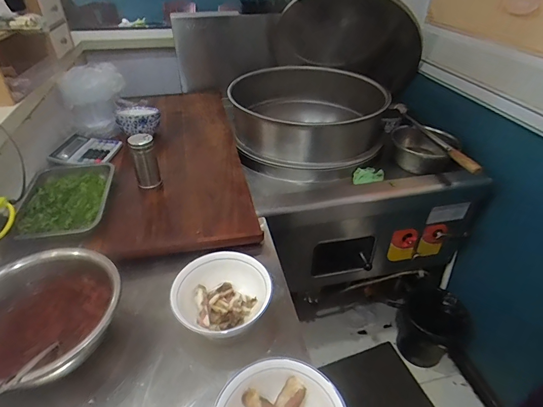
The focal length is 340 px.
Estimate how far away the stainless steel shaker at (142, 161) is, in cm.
92.8
